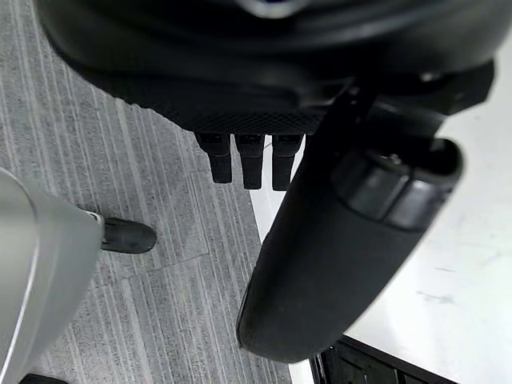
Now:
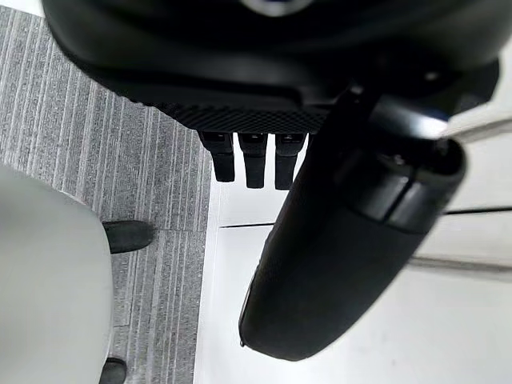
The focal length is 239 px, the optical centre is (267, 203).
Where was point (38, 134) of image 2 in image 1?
[75, 101]
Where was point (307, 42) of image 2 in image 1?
on the gripper
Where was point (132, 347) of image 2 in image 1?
[218, 268]
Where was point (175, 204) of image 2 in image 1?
hidden
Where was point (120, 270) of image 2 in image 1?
[187, 208]
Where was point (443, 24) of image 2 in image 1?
on the gripper
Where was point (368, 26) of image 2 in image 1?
on the gripper
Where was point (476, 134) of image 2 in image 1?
out of view
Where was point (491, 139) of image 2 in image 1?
out of view
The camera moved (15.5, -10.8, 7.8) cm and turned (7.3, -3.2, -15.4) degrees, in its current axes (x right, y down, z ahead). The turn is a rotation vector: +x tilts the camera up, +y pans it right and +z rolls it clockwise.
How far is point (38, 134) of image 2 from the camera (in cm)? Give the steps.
Same point in image 1: (75, 101)
Lens distortion: small
With the camera's turn undone = (75, 101) rotated by (-7.3, 3.2, 15.4) degrees = (132, 98)
Disparity in x = 132 - 38 = 94 px
Pixels from centre = 132 - 267 = -135 px
Depth = (focal length * move right - pixels from centre * move ahead) / disparity = (239 * 15.5 - (-135) * 7.8) / 94 = (3704.5 - (-1053)) / 94 = 4757.5 / 94 = 50.6 cm
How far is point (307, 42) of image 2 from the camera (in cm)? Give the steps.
Same point in image 1: it moves with the camera, so can't triangulate
Depth by eye: about 4.0 cm
